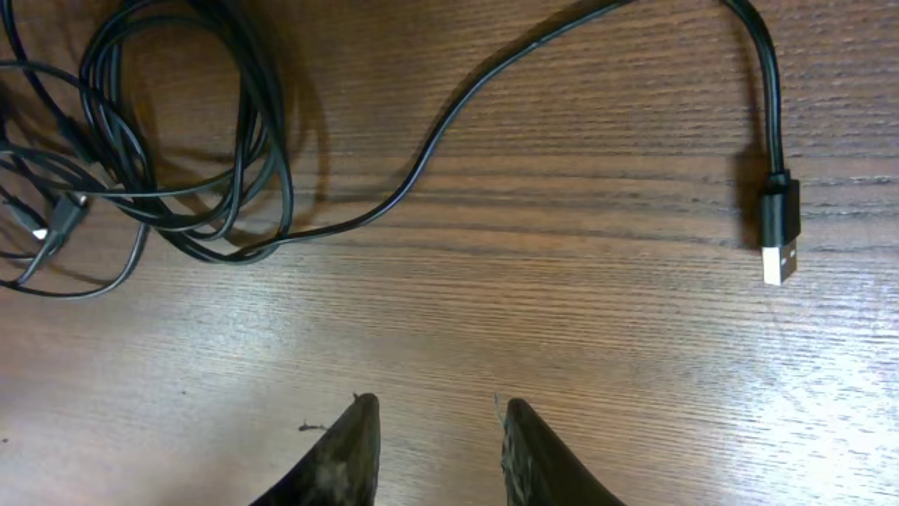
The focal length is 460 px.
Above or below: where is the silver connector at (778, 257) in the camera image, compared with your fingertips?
The silver connector at (778, 257) appears above the fingertips in the camera image.
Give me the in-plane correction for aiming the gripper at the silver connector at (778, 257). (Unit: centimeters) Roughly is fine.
10 centimeters right and 1 centimeter up to line up with the silver connector at (778, 257).
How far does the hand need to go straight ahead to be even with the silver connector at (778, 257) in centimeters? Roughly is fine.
5 centimeters forward.
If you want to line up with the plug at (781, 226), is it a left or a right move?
Right, no doubt.
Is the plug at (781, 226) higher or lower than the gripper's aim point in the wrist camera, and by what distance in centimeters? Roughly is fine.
It's 2 centimeters up.
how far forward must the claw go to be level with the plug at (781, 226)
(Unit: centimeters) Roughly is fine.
Close to 5 centimeters.
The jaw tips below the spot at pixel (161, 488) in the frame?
No.
